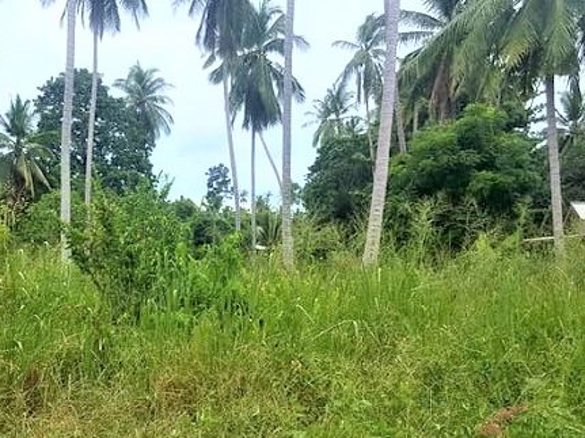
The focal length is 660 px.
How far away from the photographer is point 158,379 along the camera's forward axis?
10.6 feet

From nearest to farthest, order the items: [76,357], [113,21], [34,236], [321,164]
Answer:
[76,357], [34,236], [113,21], [321,164]

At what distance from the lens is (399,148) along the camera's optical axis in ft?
75.3

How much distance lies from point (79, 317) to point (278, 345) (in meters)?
1.21

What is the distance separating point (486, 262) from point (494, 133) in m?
11.7

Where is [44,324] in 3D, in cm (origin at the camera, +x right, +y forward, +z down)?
(-139, 358, 59)

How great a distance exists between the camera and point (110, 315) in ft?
12.6

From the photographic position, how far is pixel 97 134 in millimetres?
30059

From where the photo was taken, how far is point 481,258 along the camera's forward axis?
4682 mm

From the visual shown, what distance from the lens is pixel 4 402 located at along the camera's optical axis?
3.06 meters

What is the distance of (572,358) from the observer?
10.7 feet

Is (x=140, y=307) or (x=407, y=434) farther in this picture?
(x=140, y=307)

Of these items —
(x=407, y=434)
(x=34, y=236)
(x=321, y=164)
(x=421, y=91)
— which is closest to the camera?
(x=407, y=434)

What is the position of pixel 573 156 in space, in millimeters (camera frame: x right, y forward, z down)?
(9357, 22603, -2087)

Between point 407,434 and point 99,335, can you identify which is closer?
point 407,434

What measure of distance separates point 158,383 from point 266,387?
54cm

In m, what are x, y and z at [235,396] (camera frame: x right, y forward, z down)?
(-0.28, 3.19, 0.87)

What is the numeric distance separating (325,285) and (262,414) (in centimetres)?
156

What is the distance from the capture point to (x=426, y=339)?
12.0ft

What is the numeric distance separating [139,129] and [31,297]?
29.2 m

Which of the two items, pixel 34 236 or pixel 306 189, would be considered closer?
pixel 34 236

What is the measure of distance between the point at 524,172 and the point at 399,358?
12.6 meters

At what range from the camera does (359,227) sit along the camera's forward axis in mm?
7704
